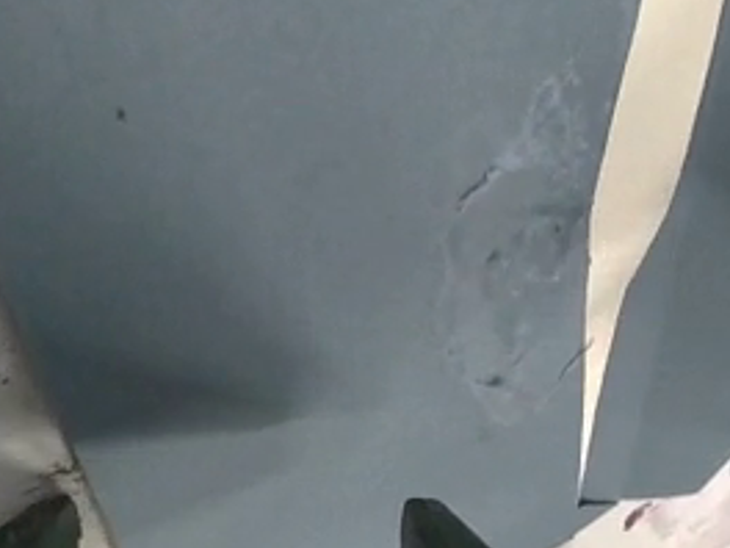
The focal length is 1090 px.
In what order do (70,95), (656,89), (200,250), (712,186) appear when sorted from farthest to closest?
(712,186) > (656,89) > (200,250) > (70,95)

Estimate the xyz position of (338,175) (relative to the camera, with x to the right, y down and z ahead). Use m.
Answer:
(-0.003, -0.012, 0.136)

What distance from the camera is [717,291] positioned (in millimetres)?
214

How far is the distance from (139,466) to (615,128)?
0.085m

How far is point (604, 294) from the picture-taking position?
0.194 m

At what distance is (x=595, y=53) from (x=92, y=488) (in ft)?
0.296

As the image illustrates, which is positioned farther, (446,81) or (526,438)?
(526,438)

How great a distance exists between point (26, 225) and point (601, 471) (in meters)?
0.161

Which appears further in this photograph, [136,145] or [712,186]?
[712,186]

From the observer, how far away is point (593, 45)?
151 millimetres

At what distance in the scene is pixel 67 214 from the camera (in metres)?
0.116

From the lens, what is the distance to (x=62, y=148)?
4.39 inches

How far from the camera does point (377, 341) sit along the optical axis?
157 millimetres

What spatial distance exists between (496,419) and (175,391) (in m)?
0.073

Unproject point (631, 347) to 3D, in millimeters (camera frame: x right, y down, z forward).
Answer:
(51, 14, 212)

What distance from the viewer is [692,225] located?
0.197 metres

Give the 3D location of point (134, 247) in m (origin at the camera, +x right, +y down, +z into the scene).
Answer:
(-0.027, -0.003, 0.124)

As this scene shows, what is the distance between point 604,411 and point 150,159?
0.131 m

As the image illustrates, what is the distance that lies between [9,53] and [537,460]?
14.5 centimetres

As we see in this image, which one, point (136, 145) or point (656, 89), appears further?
point (656, 89)

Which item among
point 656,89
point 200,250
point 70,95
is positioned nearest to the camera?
point 70,95

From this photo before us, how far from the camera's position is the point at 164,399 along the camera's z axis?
140 mm

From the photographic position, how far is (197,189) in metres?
0.125
